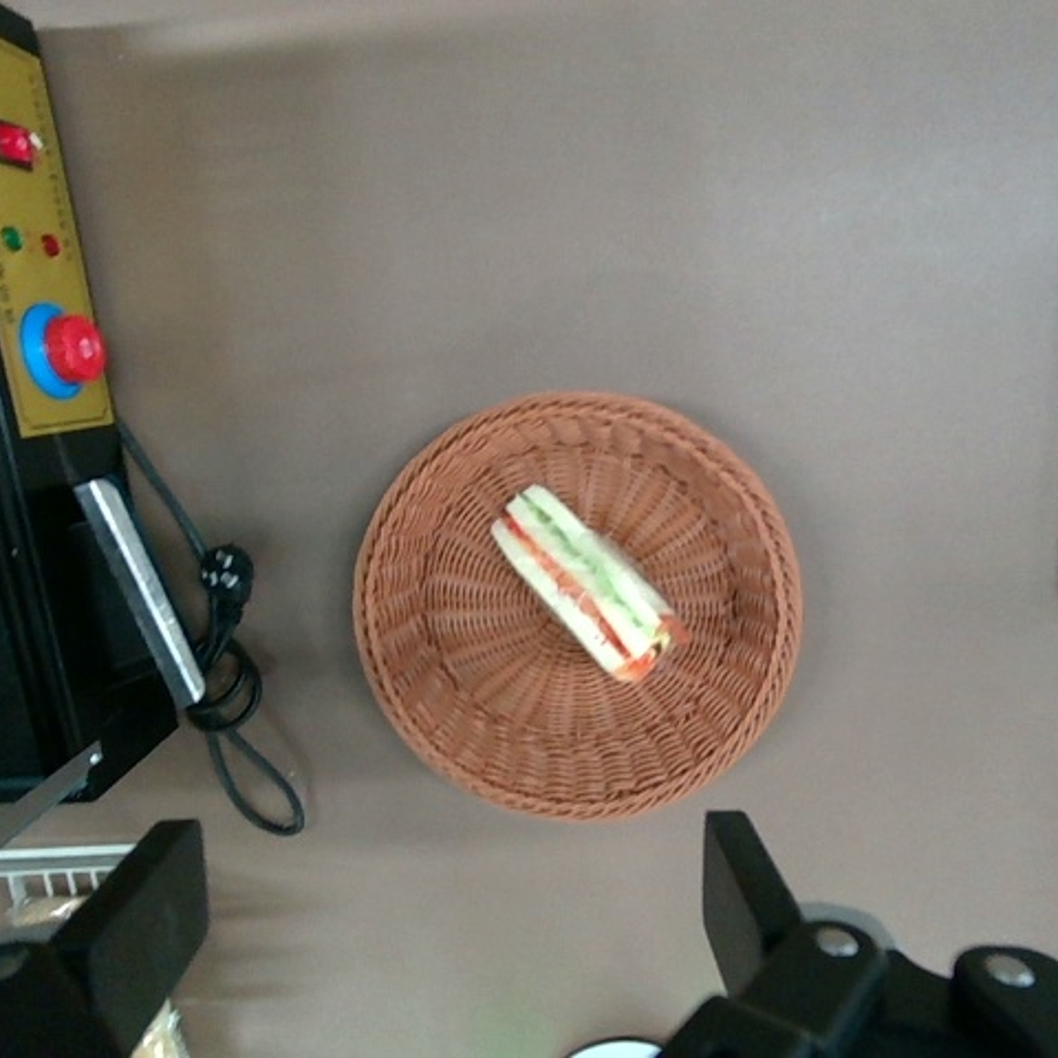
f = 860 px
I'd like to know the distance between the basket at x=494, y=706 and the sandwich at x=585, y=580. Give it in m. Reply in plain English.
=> The basket and the sandwich sit about 0.156m from each other.
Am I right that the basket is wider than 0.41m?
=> No
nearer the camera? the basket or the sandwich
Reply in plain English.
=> Between the sandwich and the basket, the nearer to the camera turns out to be the sandwich.
